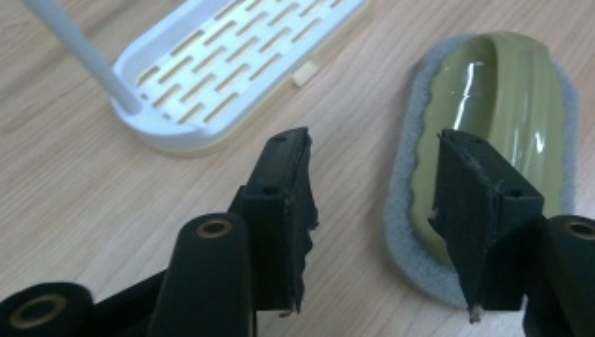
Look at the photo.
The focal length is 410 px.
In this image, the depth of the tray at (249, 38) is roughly 22.0 cm.
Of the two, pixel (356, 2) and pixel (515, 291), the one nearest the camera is pixel (515, 291).
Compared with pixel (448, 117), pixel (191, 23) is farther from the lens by 4.9 cm.
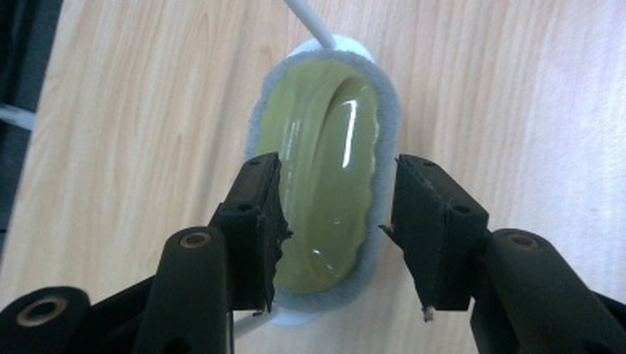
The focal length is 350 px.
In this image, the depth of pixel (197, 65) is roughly 26.5 cm.
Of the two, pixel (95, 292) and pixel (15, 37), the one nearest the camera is pixel (95, 292).
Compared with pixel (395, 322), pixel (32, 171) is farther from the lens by 12.4 cm.
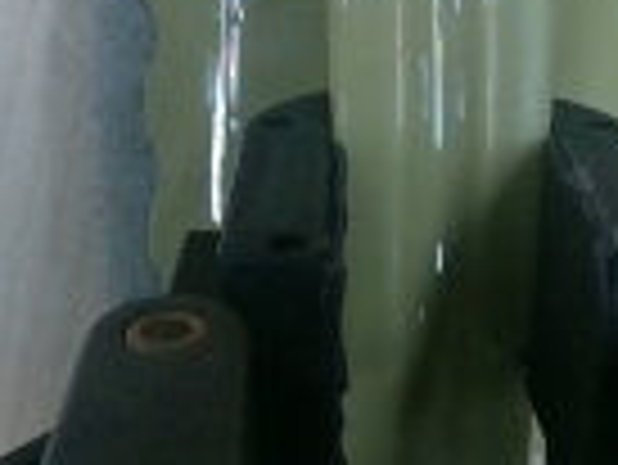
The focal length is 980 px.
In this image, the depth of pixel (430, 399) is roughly 9.8 cm.
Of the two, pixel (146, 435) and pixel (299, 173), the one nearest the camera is pixel (146, 435).
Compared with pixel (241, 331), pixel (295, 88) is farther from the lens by 3.3 cm.
